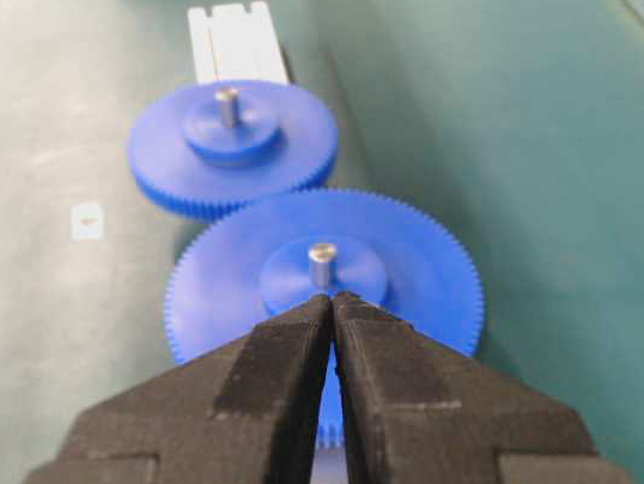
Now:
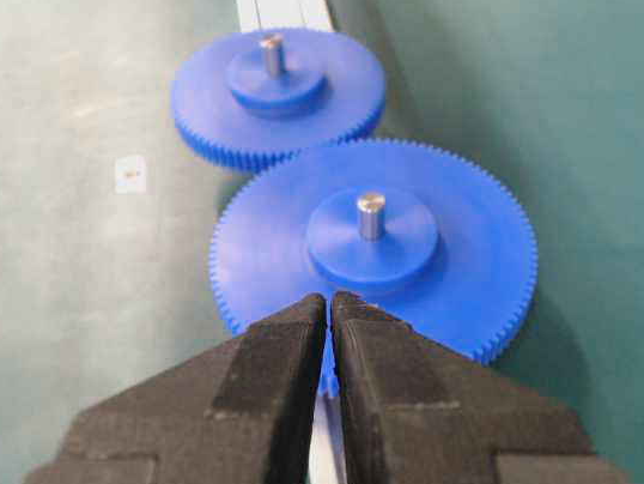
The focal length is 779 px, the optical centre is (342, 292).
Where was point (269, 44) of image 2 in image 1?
[225, 97]
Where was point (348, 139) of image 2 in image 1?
[302, 188]
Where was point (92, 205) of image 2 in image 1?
[48, 252]
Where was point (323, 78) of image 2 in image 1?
[277, 129]
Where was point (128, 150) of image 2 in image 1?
[85, 197]
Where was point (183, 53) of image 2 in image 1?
[141, 102]
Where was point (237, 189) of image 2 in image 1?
[193, 238]
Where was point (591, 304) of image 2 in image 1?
[537, 348]
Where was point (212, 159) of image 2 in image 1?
[168, 208]
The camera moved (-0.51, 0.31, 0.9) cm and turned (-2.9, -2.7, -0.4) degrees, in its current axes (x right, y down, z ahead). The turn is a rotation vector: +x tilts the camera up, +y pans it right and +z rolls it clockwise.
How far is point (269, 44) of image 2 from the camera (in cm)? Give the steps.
In image 1: (225, 97)
Lens distortion: small
Corrected for the turn = (225, 97) rotated by (2.9, 2.7, 0.4) degrees = (262, 55)
Disparity in y = 55 - 44 = 11 px
Pixels from centre = 55 - 292 = -237 px
Depth = (focal length * move down - pixels from centre * move ahead) / disparity = (779 * 0.31 - (-237) * 0.9) / 11 = (241.49 - (-213.3)) / 11 = 454.79 / 11 = 41.3 cm
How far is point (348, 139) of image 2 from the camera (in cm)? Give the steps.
In image 1: (302, 188)
Lens distortion: small
Corrected for the turn = (302, 188) rotated by (2.9, 2.7, 0.4) degrees = (339, 148)
Disparity in x = 339 - 348 = -9 px, too small to triangulate
Depth by eye: about 41.1 cm
